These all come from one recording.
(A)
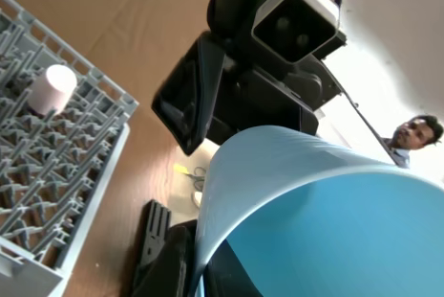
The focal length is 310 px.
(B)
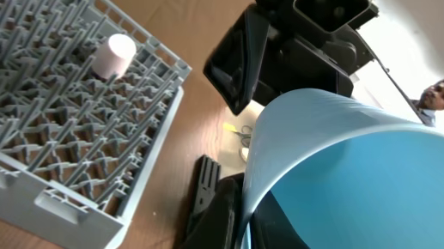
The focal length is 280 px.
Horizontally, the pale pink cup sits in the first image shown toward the left.
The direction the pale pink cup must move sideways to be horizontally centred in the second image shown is right.
